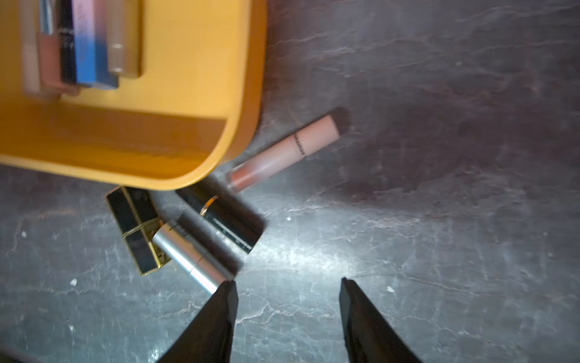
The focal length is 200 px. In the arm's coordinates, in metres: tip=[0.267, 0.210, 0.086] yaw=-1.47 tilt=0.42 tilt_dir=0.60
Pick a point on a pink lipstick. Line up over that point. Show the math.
Pink lipstick: at (285, 150)
Where the gripper would land: (306, 233)
Gap right in the picture: about -0.014 m
Gap up in the picture: about 0.064 m
Picture right, in the arm's axes = (cos(yaw), sin(yaw)) = (cos(-1.47), sin(-1.47)) = (0.101, -0.995)
Picture up, in the arm's axes = (-sin(yaw), cos(yaw)) = (0.995, 0.101)
Move = gap right * picture right + gap up * picture up = -0.014 * (0.101, -0.995) + 0.064 * (0.995, 0.101) = (0.062, 0.020) m
New position = tip + move = (0.267, 0.210) + (0.062, 0.020) = (0.329, 0.230) m
Length of the move = sqrt(0.062^2 + 0.020^2) = 0.065 m
Lined up to begin with (within 0.02 m)? 0.065 >= 0.02, so no
